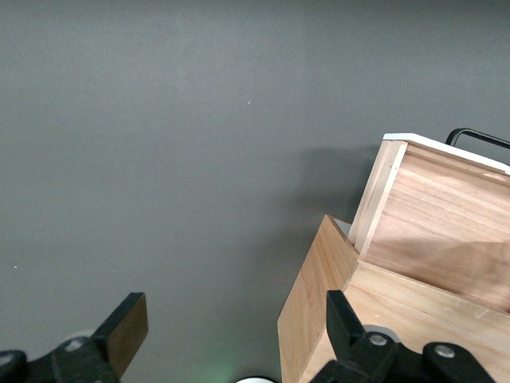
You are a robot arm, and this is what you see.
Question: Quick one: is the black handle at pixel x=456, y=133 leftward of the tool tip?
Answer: no

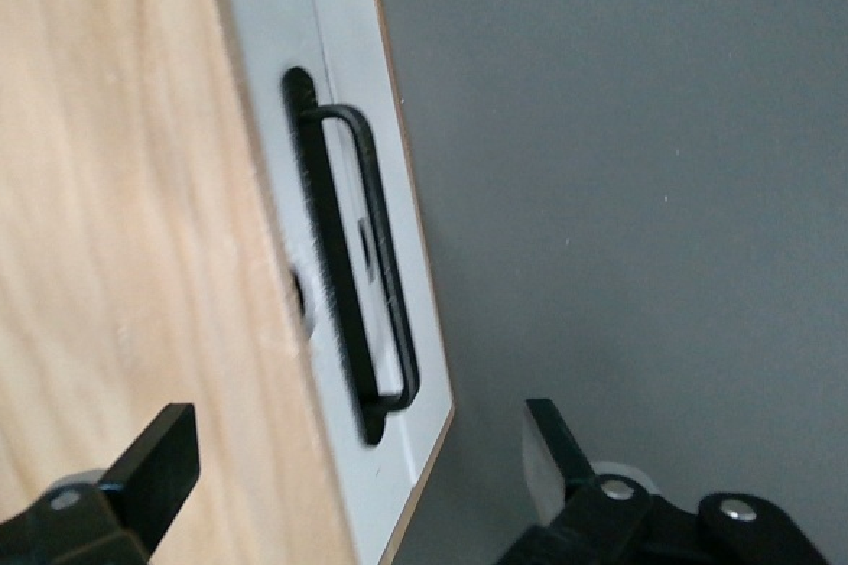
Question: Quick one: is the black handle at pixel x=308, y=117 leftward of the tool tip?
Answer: yes

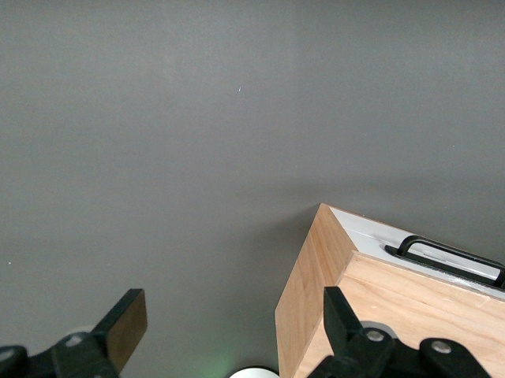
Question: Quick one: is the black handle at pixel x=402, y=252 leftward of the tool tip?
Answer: no

